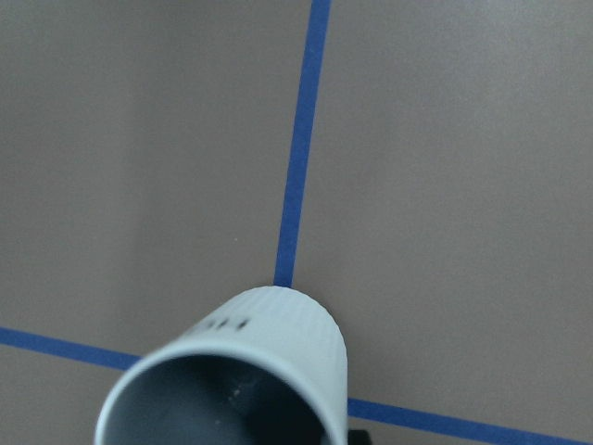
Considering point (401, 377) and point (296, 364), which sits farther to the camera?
point (401, 377)

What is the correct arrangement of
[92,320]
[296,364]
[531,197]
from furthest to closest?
[92,320], [531,197], [296,364]

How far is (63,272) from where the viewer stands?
24.5cm

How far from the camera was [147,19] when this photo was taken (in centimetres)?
23.4

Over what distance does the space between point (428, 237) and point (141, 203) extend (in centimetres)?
15.7

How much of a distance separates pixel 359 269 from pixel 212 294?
81 millimetres

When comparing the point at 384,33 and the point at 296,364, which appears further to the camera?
the point at 384,33

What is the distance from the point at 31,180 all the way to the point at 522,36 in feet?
0.90

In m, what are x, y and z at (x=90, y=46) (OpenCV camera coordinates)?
(-0.115, -0.097, 0.238)

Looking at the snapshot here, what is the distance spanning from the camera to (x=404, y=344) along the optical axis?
0.745 ft

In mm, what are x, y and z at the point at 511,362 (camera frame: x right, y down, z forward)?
(111, 73, 222)

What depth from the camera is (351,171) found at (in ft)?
0.74

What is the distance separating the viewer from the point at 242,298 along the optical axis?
0.21m

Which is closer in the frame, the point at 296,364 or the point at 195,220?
the point at 296,364

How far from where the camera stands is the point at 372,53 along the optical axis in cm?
22.2

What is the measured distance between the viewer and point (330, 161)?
0.744ft

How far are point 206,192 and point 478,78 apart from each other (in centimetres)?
15.4

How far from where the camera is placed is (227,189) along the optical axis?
23.3cm

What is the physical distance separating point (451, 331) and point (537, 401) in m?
0.06

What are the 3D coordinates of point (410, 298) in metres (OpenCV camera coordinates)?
(0.060, 0.041, 0.225)

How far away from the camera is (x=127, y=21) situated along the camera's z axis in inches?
9.25

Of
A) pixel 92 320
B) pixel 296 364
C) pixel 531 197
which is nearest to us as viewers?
pixel 296 364

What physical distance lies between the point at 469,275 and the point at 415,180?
0.06m
